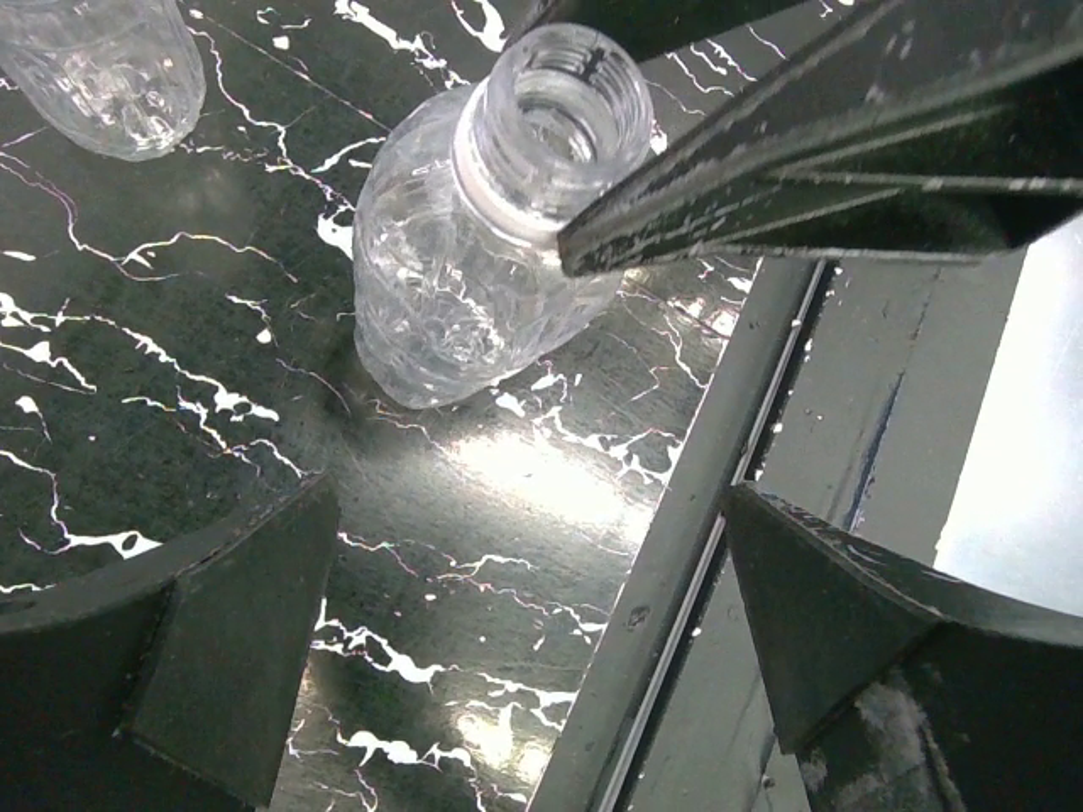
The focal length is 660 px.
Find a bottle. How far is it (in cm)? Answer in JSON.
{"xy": [491, 168], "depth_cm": 11.0}
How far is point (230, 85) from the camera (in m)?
0.289
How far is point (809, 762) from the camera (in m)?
0.105
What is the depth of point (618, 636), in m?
0.317
